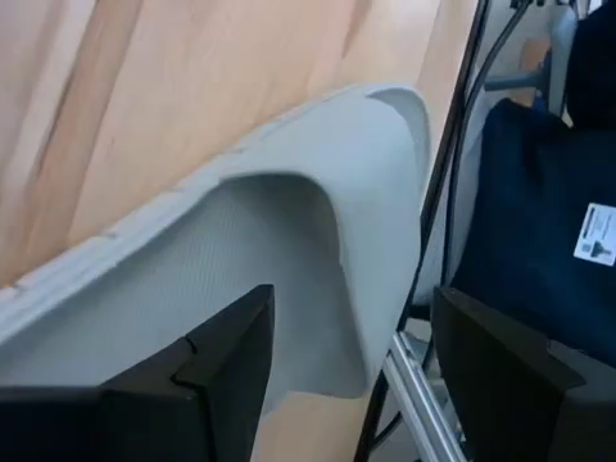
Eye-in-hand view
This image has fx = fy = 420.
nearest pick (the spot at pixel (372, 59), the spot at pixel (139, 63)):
The spot at pixel (139, 63)
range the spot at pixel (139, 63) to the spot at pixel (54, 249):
0.064 metres
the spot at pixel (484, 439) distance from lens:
0.078 metres
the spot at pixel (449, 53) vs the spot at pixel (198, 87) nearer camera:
The spot at pixel (198, 87)
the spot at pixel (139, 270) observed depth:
0.134 metres
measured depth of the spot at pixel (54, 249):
0.127 metres
